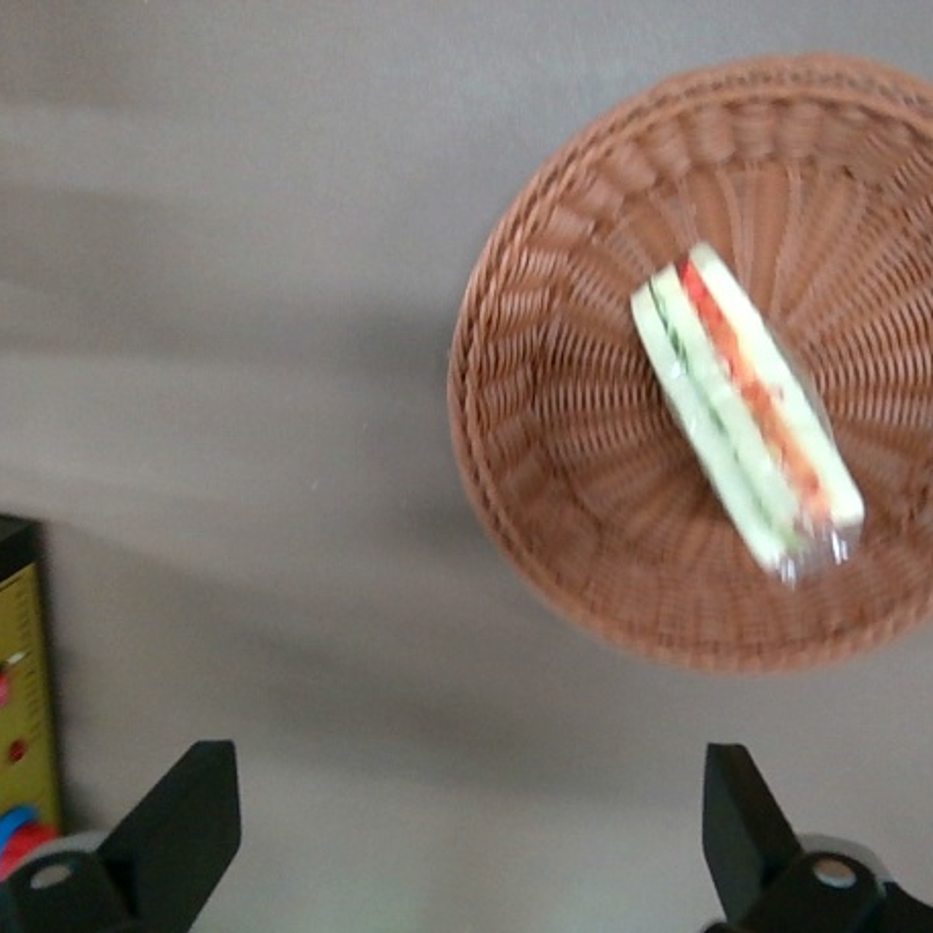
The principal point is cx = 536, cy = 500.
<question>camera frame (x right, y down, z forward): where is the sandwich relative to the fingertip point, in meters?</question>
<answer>(0.102, -0.090, 0.177)</answer>
